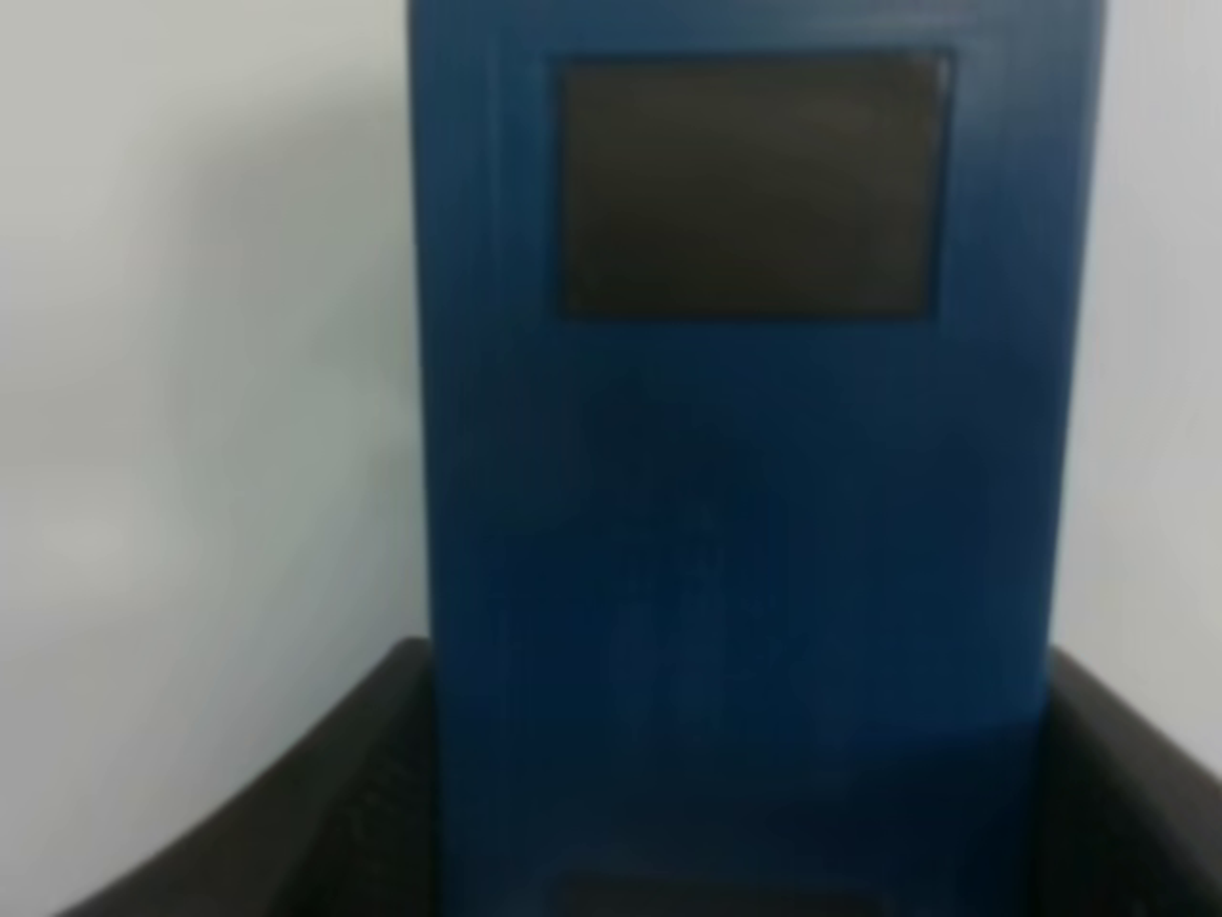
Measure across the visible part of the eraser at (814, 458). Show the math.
Actual size ≈ 5.1 cm
Opposite edges: (426, 458), (1062, 458)
Size in the image = 1062 − 426 = 636 px
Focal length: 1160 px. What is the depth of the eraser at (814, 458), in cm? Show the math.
Distance from the camera = focal length × actual size ÷ size in the image = 1160 × 5.1 ÷ 636 = 9.3 cm
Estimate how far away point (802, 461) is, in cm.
9.4
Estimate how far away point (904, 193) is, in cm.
8.9
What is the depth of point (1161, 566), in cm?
14.2
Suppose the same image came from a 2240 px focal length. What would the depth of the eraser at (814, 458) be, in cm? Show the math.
Distance from the camera = focal length × actual size ÷ size in the image = 2240 × 5.1 ÷ 636 = 18.0 cm
